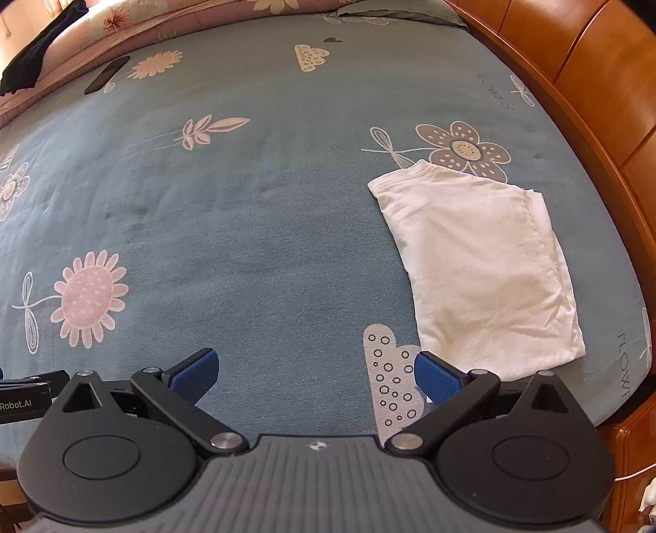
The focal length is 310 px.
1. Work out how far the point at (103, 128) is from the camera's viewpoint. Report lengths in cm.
43.7
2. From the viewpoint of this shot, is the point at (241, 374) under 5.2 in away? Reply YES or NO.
NO
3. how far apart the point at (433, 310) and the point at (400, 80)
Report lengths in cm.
44.4
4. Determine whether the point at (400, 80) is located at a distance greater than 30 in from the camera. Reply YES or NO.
NO
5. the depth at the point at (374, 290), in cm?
31.6
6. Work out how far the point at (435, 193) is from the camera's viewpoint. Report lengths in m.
0.335
